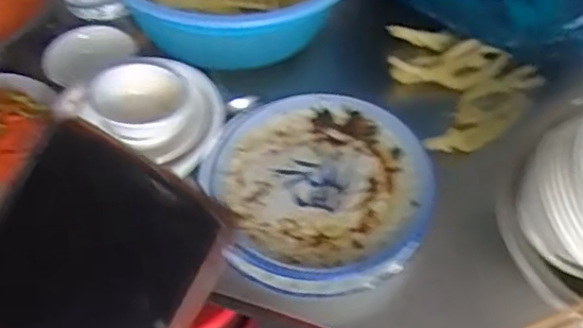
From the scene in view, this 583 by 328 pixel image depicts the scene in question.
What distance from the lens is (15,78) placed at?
81.5cm

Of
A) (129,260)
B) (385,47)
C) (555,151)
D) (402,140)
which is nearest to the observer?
(129,260)

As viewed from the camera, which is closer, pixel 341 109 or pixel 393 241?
pixel 393 241

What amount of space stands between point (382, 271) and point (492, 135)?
26.3cm

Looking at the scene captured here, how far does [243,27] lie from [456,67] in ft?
1.01

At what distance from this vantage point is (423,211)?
0.64 metres

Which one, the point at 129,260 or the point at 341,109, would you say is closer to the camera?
the point at 129,260

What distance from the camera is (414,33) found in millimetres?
869

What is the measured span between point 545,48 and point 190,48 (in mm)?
453

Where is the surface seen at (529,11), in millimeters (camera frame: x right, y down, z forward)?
(291, -187, 755)

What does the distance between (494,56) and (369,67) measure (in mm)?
169

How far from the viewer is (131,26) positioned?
2.882ft

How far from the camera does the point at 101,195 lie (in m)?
0.21

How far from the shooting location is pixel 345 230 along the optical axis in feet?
2.14

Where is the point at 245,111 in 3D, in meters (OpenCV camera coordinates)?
(-0.055, -0.063, 0.747)

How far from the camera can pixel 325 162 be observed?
70.9cm

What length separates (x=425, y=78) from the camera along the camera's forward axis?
82.3 cm

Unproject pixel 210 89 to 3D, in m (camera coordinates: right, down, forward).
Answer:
(-0.099, -0.091, 0.755)

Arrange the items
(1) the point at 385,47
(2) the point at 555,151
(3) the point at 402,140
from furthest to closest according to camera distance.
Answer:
(1) the point at 385,47 > (3) the point at 402,140 > (2) the point at 555,151

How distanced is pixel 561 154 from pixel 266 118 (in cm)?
33.2

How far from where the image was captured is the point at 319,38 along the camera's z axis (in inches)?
34.53

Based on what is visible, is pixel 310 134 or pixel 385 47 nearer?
pixel 310 134

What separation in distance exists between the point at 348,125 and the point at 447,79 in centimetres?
18.2
